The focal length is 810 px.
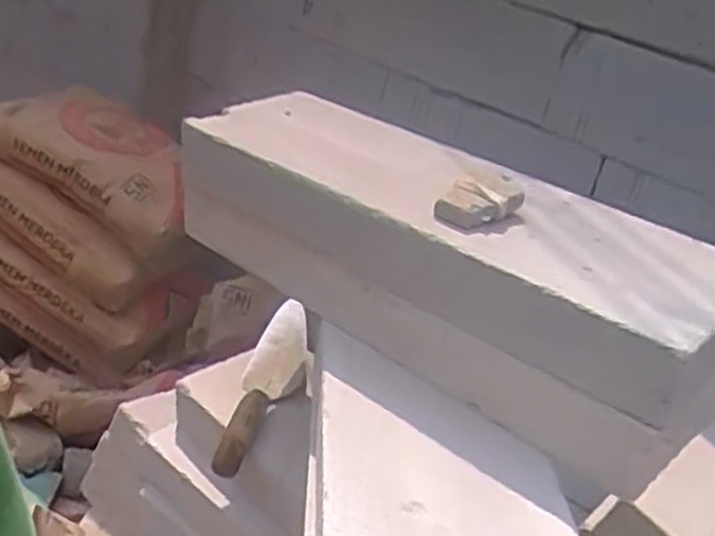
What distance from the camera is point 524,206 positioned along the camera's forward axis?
0.733m

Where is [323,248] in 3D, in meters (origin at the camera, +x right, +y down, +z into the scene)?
(-0.033, -0.019, 0.791)

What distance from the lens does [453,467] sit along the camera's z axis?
0.673 metres

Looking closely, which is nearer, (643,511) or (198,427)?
(643,511)

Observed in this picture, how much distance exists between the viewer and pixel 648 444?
621 millimetres

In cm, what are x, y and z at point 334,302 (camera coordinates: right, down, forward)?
(-2.3, 3.4, 80.6)

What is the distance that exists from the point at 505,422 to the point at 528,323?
0.102 meters

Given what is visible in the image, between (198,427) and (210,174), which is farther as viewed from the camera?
(198,427)

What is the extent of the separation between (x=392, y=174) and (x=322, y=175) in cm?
6.7

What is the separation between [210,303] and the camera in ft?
5.459

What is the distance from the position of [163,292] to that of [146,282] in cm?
4.1

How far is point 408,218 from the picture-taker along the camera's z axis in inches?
28.04

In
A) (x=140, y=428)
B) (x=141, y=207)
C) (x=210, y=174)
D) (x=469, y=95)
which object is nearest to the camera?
(x=210, y=174)

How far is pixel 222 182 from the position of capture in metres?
0.853

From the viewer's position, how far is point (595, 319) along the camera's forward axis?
24.64 inches

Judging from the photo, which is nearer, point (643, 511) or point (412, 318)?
point (412, 318)

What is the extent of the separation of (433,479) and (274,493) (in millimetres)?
314

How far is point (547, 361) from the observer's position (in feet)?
2.175

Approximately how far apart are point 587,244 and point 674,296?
8.9 cm

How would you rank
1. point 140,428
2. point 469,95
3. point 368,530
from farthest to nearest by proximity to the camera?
point 469,95
point 140,428
point 368,530

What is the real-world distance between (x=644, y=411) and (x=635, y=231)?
188 mm

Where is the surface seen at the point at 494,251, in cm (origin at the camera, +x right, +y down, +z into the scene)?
(11.3, -1.4, 67.8)

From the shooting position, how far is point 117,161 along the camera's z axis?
1.599 m
